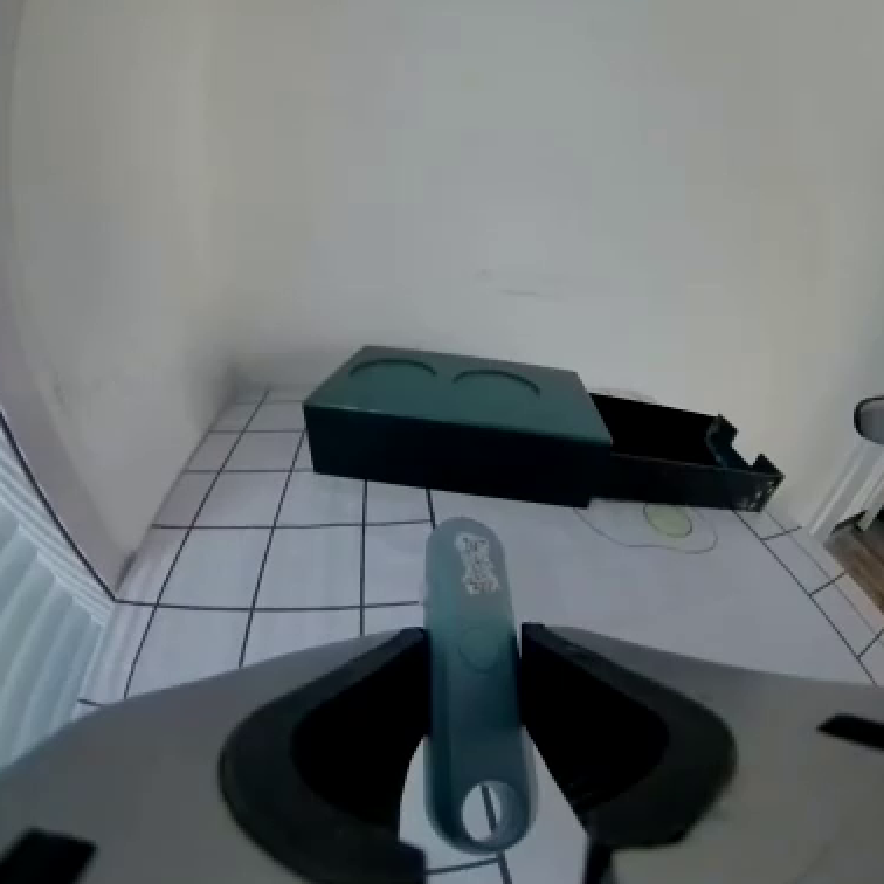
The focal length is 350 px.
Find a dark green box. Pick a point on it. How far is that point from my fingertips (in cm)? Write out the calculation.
Where the fingertips would meet: at (489, 624), depth ≈ 11.0 cm
Dark green box: at (473, 426), depth ≈ 25.4 cm
Forward = object depth - fingertip depth = 25.4 - 11.0 = 14.4 cm
Right of the fingertips ≈ -0.2 cm
Down from the fingertips ≈ -8.0 cm
Total distance = √(forward² + right² + down²) = √(14.4² + (-0.2)² + (-8.0)²) = 16.5 cm
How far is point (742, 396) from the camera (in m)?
0.59
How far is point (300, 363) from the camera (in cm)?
40.7
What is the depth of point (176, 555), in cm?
20.2
